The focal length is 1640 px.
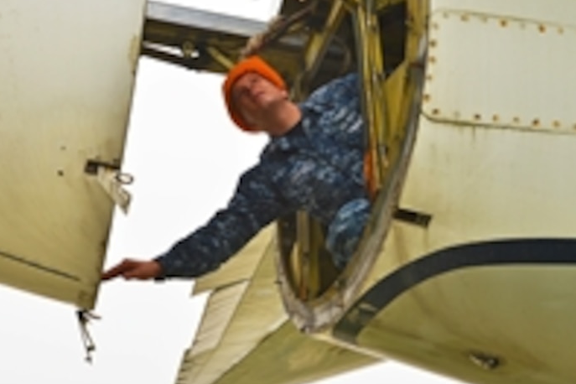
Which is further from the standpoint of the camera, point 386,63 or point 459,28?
point 386,63

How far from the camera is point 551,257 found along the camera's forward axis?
489 centimetres

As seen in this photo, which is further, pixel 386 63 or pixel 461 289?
pixel 386 63

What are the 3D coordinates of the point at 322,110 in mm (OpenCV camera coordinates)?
(115, -274, 5514)

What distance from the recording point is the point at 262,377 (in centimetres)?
669

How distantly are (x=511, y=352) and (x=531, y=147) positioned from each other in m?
0.74

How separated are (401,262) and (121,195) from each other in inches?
33.2

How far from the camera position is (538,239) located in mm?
4857

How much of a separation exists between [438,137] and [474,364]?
0.94 m

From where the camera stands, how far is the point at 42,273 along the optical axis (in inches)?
202

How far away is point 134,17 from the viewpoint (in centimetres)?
476

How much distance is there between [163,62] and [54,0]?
4.70 ft

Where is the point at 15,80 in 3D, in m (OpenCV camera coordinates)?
(-0.79, -0.33, 4.76)

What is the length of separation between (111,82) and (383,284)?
1007 mm

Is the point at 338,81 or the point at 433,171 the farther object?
the point at 338,81

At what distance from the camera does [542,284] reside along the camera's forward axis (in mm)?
4961

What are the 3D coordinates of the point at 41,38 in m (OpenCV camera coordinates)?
(-0.71, -0.44, 4.75)

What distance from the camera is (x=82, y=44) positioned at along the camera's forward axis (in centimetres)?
475

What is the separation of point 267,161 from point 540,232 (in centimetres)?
105

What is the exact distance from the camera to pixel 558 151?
4823 millimetres

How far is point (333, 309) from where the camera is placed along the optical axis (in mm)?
5165
